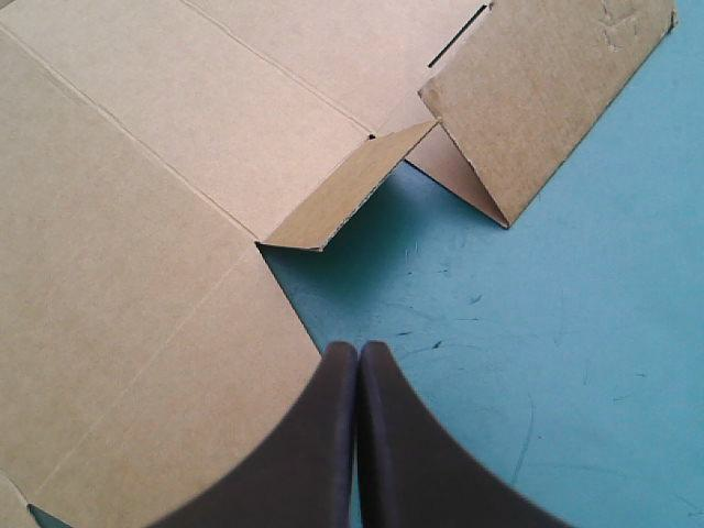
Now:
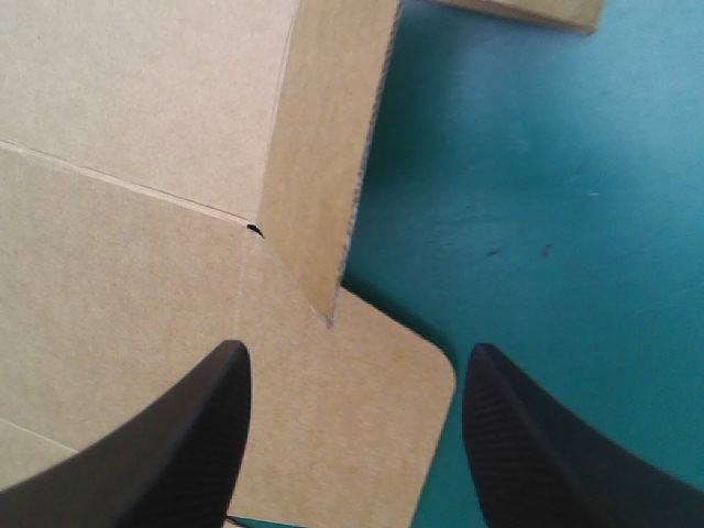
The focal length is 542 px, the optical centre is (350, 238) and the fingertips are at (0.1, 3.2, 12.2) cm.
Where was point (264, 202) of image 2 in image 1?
[280, 228]
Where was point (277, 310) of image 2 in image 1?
[234, 309]
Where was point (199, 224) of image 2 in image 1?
[222, 228]
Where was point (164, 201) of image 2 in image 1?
[209, 205]
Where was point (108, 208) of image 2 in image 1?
[164, 194]
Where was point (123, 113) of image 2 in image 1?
[219, 150]
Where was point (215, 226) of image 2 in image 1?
[232, 233]
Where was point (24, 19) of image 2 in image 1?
[195, 82]
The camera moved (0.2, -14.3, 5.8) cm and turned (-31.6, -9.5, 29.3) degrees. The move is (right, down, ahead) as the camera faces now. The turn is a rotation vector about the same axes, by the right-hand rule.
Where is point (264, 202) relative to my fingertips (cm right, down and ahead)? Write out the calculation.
Match in image 1: (280, 228)
Lens distortion: small
With the camera's turn undone = (280, 228) rotated by (31.6, 9.5, -29.3) degrees = (285, -72)
Disparity in y = -72 - 202 = -274 px
Pixels from centre = -72 - 238 = -310 px
Depth = (focal length · move down - pixels from centre · move ahead) / disparity = (542 · (-14.3) - (-310) · 5.8) / (-274) = (-7750.6 - (-1798)) / (-274) = -5952.6 / (-274) = 21.7 cm
Right of the camera = (x - centre x) · depth / focal length = (264 - 350) · 21.7 / 542 = -3.4 cm
Down from the camera = (y - centre y) · depth / focal length = (202 - 238) · 21.7 / 542 = -1.4 cm
From the fingertips = (right, down, depth) - fingertips = (-3.4, -1.4, 21.7) - (0.1, 3.2, 12.2) = (-3.5, -4.6, 9.5) cm
Would the fingertips close on that exact spot? no
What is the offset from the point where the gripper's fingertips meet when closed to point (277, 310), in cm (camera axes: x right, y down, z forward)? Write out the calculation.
Match in image 1: (234, 309)
Lens distortion: small
With the camera's turn undone = (234, 309) rotated by (31.6, 9.5, -29.3) degrees = (292, 39)
Disparity in y = 39 - 310 = -271 px
Pixels from centre = 39 - 238 = -199 px
Depth = (focal length · move down - pixels from centre · move ahead) / disparity = (542 · (-14.3) - (-199) · 5.8) / (-271) = (-7750.6 - (-1154.2)) / (-271) = -6596.4 / (-271) = 24.3 cm
Right of the camera = (x - centre x) · depth / focal length = (277 - 350) · 24.3 / 542 = -3.3 cm
Down from the camera = (y - centre y) · depth / focal length = (310 - 238) · 24.3 / 542 = 3.2 cm
From the fingertips = (right, down, depth) - fingertips = (-3.3, 3.2, 24.3) - (0.1, 3.2, 12.2) = (-3.4, 0.0, 12.1) cm
Would the fingertips close on that exact spot? no
